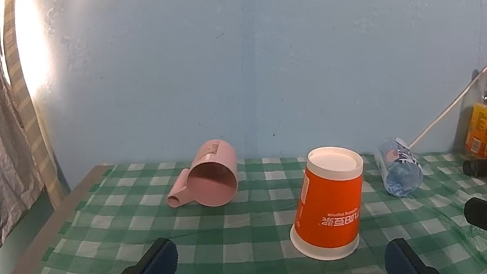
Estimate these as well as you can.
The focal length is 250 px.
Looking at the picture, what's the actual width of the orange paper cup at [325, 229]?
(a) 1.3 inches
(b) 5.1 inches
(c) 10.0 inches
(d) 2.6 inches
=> d
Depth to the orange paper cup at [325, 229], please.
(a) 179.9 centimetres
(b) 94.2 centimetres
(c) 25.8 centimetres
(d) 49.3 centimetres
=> c
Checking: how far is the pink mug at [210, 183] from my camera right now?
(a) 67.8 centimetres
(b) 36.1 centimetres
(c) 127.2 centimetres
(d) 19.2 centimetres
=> b
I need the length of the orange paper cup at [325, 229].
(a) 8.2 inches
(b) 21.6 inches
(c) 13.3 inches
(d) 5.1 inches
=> d
